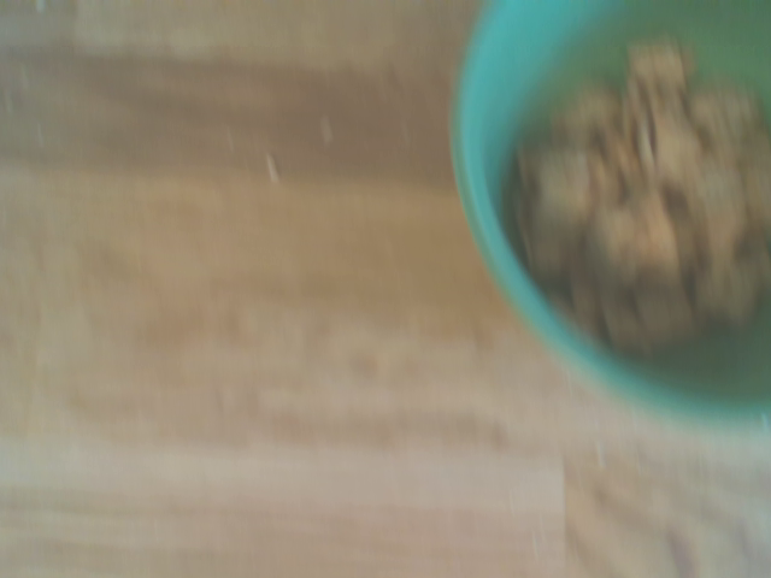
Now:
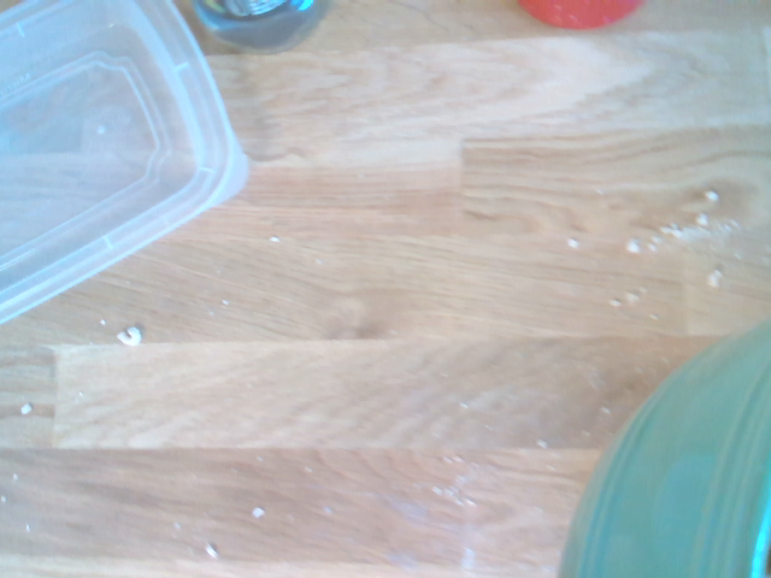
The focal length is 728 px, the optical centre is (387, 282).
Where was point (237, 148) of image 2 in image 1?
out of view
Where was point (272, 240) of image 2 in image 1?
out of view
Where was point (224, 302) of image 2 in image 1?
out of view
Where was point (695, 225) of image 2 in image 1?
out of view
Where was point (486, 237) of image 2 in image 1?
out of view
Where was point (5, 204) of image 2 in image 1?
out of view
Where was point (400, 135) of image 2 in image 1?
out of view
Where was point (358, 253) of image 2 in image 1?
out of view
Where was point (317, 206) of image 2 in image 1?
out of view
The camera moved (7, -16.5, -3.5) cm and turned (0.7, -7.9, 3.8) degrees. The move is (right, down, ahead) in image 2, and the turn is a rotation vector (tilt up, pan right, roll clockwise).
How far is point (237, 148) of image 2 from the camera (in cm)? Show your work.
Match in image 1: out of view, so can't triangulate
Estimated depth: about 35.2 cm
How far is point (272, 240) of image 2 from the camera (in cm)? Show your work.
Match in image 1: out of view, so can't triangulate
Estimated depth: about 34.3 cm
